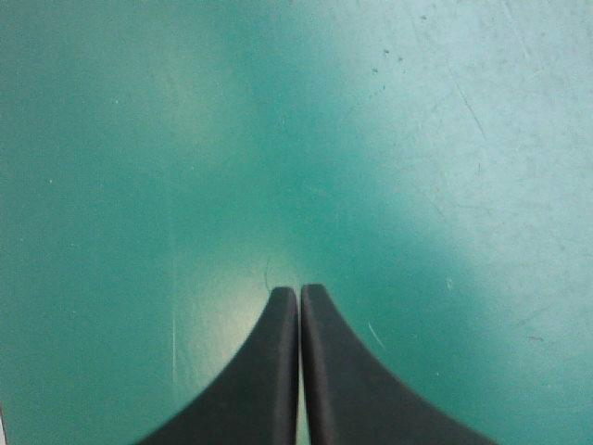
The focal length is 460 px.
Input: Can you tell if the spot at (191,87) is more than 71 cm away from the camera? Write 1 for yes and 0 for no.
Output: 0
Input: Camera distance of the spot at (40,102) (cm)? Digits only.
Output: 37.2
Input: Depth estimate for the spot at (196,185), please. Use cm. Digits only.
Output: 32.3
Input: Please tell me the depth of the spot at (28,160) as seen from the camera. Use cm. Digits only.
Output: 36.9
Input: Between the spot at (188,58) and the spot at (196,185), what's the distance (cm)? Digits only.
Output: 9.4
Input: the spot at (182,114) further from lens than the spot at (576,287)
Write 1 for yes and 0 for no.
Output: 1
